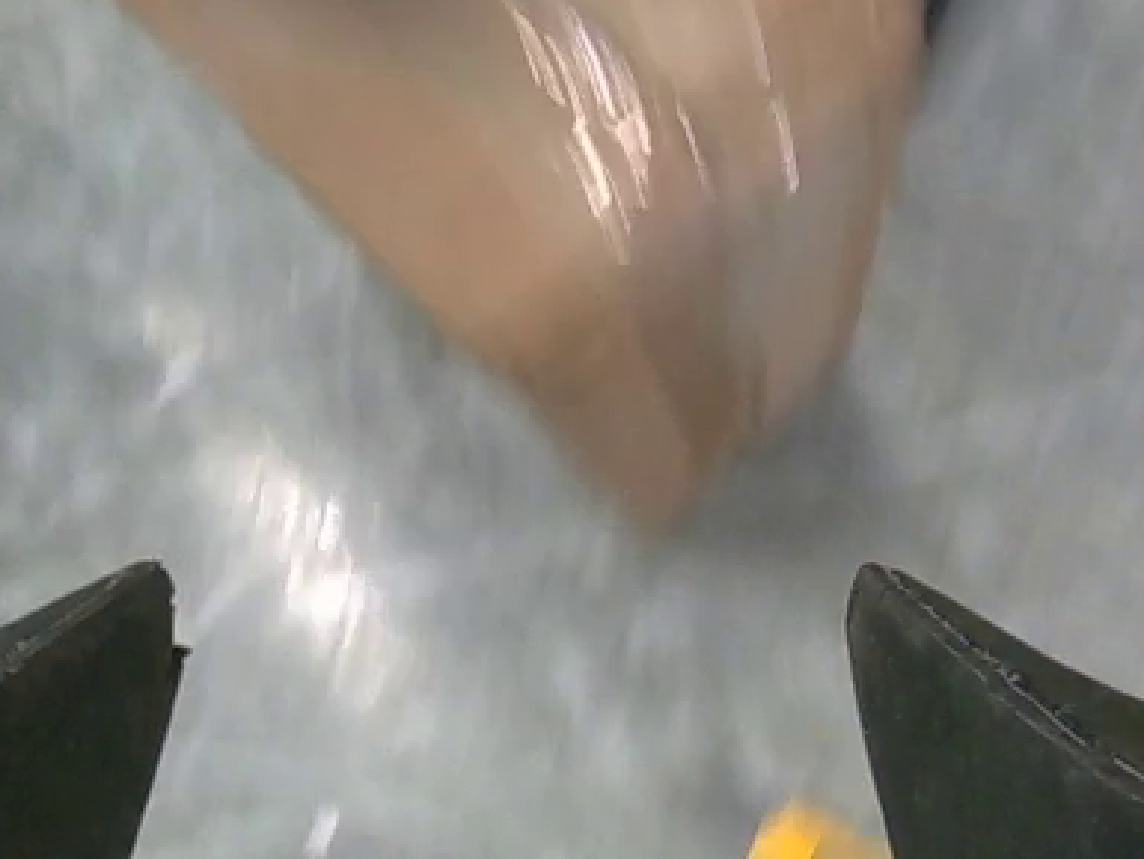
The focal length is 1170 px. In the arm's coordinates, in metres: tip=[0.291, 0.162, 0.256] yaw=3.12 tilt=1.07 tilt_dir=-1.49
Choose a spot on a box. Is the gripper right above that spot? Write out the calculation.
Box: pixel (610, 150)
Spot straight below the gripper: (688, 640)
Offset right in the image ~ 0.009 m (measured in the arm's xy plane; from this camera angle, the point appears left of the landing spot)
Offset up in the image ~ 0.073 m
Image right, in the arm's axes = (cos(yaw), sin(yaw)) = (cos(3.12), sin(3.12)) = (-1.000, 0.022)
Image up, in the arm's axes = (-sin(yaw), cos(yaw)) = (-0.022, -1.000)
Move = offset right * image right + offset up * image up = 0.009 * (-1.000, 0.022) + 0.073 * (-0.022, -1.000) = (-0.011, -0.073) m
New position = tip + move = (0.291, 0.162) + (-0.011, -0.073) = (0.280, 0.089) m
Distance to move = sqrt((-0.011)**2 + (-0.073)**2) = 0.074 m
Lined up (within 0.02 m)? 0.074 >= 0.02, so no
